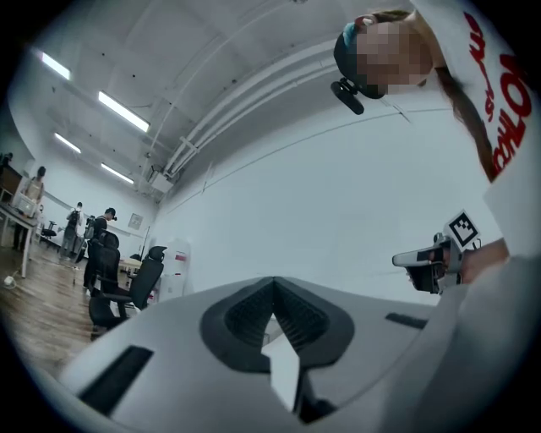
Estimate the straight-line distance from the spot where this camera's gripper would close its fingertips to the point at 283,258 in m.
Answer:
0.650

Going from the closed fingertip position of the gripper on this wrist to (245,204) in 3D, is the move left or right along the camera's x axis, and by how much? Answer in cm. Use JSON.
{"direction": "left", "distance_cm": 24.0}

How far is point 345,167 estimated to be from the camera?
71.5 centimetres

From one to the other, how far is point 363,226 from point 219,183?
1569 millimetres

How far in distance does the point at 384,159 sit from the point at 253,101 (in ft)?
4.776

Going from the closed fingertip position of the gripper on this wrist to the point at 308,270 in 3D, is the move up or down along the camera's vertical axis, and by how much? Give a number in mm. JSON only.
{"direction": "down", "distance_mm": 229}

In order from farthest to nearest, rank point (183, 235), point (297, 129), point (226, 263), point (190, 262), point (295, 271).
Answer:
point (183, 235)
point (190, 262)
point (297, 129)
point (226, 263)
point (295, 271)

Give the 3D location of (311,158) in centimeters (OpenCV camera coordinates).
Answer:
(29.8, -44.0, 88.8)

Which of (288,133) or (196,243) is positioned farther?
(196,243)

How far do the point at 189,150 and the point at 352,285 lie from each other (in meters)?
2.523

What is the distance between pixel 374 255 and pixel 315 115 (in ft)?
4.685

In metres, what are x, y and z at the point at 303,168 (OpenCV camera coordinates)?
(0.235, -0.355, 0.889)

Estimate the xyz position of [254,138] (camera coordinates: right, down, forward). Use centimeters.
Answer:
(-23.1, -106.4, 155.3)

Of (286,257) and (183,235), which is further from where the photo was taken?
(183,235)

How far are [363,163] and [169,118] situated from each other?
10.613ft

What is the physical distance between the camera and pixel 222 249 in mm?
1050

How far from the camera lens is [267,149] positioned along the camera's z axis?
123.2 centimetres

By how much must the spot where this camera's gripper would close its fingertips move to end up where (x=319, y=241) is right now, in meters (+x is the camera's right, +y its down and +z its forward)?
(0.245, 0.080, 0.541)

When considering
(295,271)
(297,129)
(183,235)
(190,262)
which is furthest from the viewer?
(183,235)

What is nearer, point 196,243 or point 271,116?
point 196,243

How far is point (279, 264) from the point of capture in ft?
2.385

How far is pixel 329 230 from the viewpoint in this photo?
64.4 cm

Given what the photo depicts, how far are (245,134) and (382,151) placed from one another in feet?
6.066

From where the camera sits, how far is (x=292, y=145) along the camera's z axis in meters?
1.048

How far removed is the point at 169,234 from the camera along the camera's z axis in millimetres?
2067

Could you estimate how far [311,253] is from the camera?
65.1 cm

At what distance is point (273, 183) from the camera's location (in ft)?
3.300
